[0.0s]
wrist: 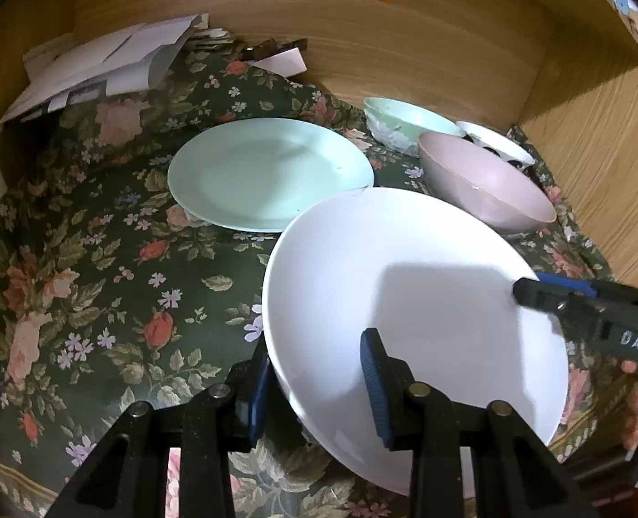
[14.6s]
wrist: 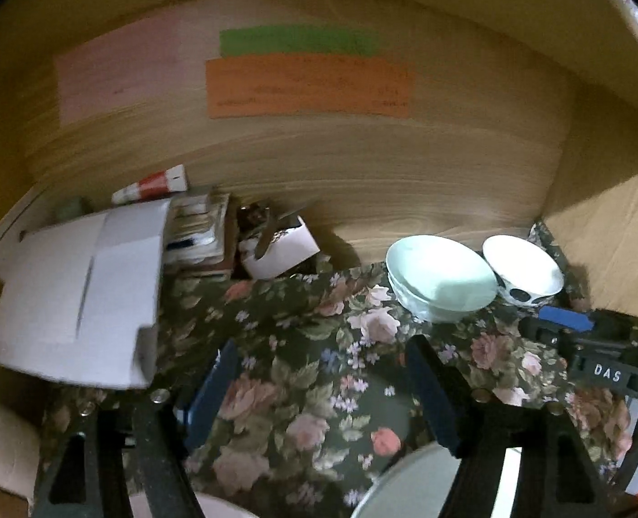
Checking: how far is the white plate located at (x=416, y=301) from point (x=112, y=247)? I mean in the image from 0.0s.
about 21.2 cm
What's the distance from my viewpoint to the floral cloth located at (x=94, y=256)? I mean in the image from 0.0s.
about 15.6 cm
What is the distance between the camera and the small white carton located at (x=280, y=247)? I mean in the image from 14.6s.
about 26.0 cm
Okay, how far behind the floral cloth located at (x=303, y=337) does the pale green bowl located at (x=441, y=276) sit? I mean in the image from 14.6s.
about 8.0 cm
